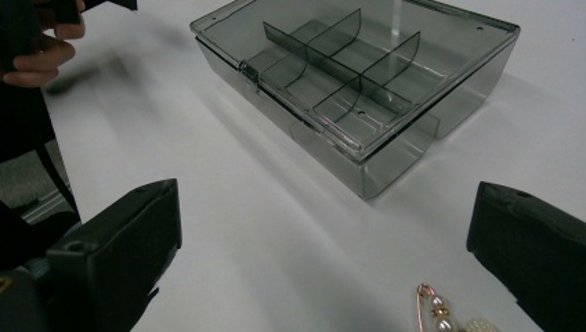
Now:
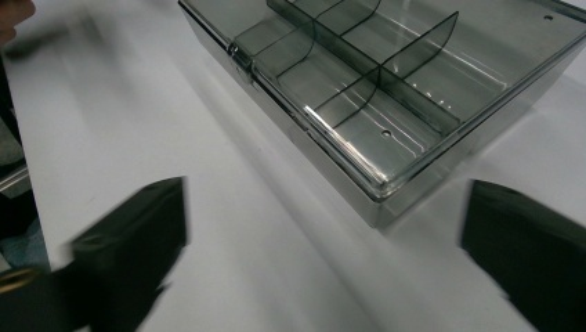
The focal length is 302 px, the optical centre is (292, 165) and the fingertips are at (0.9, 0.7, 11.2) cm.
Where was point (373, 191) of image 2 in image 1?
[354, 153]
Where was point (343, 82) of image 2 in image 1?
[332, 92]
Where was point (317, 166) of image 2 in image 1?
[313, 155]
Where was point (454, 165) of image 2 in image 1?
[424, 147]
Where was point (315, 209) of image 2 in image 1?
[314, 190]
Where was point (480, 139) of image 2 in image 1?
[441, 123]
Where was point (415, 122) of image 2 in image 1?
[390, 116]
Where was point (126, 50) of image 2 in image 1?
[149, 80]
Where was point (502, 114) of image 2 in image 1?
[453, 101]
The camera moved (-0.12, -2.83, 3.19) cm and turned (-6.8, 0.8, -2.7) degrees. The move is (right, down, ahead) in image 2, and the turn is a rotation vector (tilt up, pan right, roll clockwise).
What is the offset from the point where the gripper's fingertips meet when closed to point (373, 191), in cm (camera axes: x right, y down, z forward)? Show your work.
Match in image 1: (354, 153)
Lens distortion: small
Corrected for the turn = (354, 153) rotated by (6.8, -0.8, 2.7) degrees = (352, 120)
Parallax in y = 120 - 191 = -71 px
Pixels from centre = 120 - 165 = -45 px
Depth = (focal length * move down - pixels from centre * move ahead) / parallax = (302 * (-2.83) - (-45) * 3.19) / (-71) = (-854.66 - (-143.55)) / (-71) = -711.11 / (-71) = 10.0 cm
Right of the camera = (x - centre x) * depth / focal length = (373 - 292) * 10.0 / 302 = 2.7 cm
Down from the camera = (y - centre y) * depth / focal length = (191 - 165) * 10.0 / 302 = 0.9 cm
Offset = (right, down, depth) - fingertips = (2.7, 0.9, 10.0) - (0.9, 0.7, 11.2) = (1.8, 0.2, -1.2) cm
If I closed now, would that point be between the fingertips? yes
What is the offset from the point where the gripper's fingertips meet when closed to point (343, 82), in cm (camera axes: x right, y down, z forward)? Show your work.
Match in image 1: (332, 92)
Lens distortion: small
Corrected for the turn = (332, 92) rotated by (6.8, -0.8, 2.7) degrees = (333, 55)
Parallax in y = 55 - 82 = -27 px
Pixels from centre = 55 - 165 = -110 px
Depth = (focal length * move down - pixels from centre * move ahead) / parallax = (302 * (-2.83) - (-110) * 3.19) / (-27) = (-854.66 - (-350.9)) / (-27) = -503.76 / (-27) = 18.7 cm
Right of the camera = (x - centre x) * depth / focal length = (343 - 292) * 18.7 / 302 = 3.2 cm
Down from the camera = (y - centre y) * depth / focal length = (82 - 165) * 18.7 / 302 = -5.1 cm
Offset = (right, down, depth) - fingertips = (3.2, -5.1, 18.7) - (0.9, 0.7, 11.2) = (2.3, -5.8, 7.5) cm
If I closed now, would that point be between the fingertips? no
